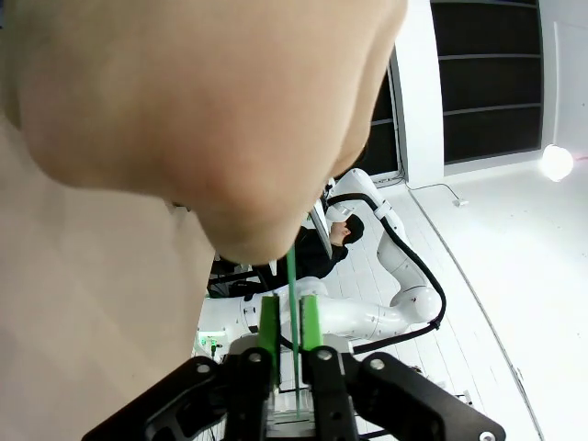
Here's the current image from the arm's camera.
Less than 9 meters from the camera: is that where the spot at pixel (490, 195) is? Return JSON. -> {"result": true}
The spot at pixel (122, 356) nearer to the lens than the spot at pixel (436, 345)? Return JSON. -> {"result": true}
Is the spot at pixel (121, 238) nearer the camera than the spot at pixel (420, 338), or is it the reverse? Return JSON. -> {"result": "spot at pixel (121, 238)"}
How far does the spot at pixel (480, 208) sit from the spot at pixel (436, 345) (meters)? Return JSON. -> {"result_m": 2.36}
Estimate how far from the lens the spot at pixel (425, 125) is. (in meters) Return JSON. -> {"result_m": 4.54}
Please tell me the depth of the spot at pixel (480, 208) as seen from the camera. (in meters) Return JSON. -> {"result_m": 4.17}
How far is the spot at pixel (122, 356) located from the spot at pixel (420, 338) (meters)? Return JSON. -> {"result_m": 2.99}
